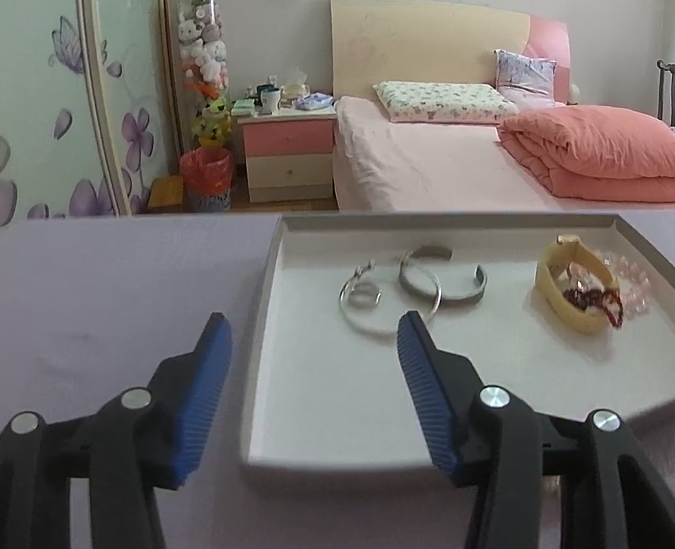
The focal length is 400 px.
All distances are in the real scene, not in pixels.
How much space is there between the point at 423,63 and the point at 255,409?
2161 mm

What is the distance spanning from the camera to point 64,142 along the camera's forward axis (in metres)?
0.973

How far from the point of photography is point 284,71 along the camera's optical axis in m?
1.932

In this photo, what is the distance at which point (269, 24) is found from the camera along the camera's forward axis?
1772 mm

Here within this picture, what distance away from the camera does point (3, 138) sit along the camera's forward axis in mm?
674

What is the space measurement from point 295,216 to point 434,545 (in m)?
0.249

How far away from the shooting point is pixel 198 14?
1.521 m

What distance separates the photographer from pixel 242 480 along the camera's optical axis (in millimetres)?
171

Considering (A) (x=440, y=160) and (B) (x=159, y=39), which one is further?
(B) (x=159, y=39)

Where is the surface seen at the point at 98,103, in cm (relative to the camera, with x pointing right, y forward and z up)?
(-84.6, 112.3, 58.5)

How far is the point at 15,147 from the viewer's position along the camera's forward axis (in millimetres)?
729

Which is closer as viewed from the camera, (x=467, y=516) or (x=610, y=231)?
(x=467, y=516)

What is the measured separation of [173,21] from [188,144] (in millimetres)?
705

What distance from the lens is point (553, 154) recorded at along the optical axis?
44.53 inches

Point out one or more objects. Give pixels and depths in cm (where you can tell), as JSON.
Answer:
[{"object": "shallow white tray", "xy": [318, 386], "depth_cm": 21.9}, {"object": "yellow watch", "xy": [573, 292], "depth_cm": 26.2}, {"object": "pink bead bracelet", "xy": [634, 279]}, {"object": "bed", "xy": [479, 153], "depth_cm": 140.1}, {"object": "silver cuff", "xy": [466, 286], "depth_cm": 29.0}, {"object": "nightstand", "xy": [289, 153], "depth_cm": 185.2}]

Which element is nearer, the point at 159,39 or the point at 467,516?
the point at 467,516

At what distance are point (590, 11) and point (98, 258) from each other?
2.929 metres

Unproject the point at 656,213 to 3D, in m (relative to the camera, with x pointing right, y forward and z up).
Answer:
(0.430, 0.401, 0.064)
